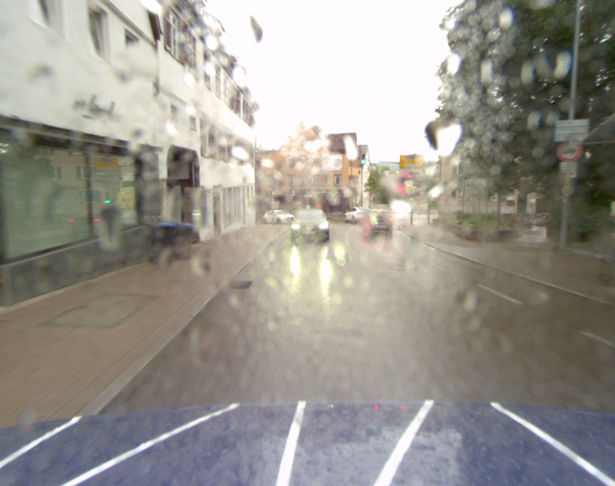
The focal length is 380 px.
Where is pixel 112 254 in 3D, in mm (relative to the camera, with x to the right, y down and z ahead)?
(-4362, 243, 8370)

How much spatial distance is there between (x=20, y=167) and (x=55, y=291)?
214cm

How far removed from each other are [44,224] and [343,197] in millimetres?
53046

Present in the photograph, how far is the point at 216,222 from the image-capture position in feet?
62.9

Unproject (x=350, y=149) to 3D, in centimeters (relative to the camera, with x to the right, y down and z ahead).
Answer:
(669, -1484, 5859)

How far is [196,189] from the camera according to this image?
1515 centimetres

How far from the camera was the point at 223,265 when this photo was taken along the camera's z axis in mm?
10875

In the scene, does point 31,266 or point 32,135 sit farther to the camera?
point 31,266

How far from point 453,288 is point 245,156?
841 inches

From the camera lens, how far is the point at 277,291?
755 cm

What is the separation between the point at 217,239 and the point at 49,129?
40.1 ft

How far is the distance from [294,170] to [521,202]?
31.1m

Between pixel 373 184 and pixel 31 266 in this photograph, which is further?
pixel 373 184

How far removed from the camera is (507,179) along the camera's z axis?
1538 cm

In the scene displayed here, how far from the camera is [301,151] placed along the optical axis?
55805mm

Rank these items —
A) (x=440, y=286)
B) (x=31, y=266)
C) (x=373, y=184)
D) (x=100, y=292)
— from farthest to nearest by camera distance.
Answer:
(x=373, y=184), (x=440, y=286), (x=100, y=292), (x=31, y=266)

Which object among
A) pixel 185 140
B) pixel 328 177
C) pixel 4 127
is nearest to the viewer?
pixel 4 127

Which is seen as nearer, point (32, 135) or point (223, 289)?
point (32, 135)

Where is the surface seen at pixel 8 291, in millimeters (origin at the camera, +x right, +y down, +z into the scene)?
(-4350, 696, 5463)

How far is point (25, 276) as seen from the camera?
577 cm

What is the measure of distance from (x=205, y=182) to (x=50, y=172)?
9.41m

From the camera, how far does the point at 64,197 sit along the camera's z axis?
22.9 ft

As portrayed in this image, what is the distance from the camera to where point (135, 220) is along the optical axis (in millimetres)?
9917
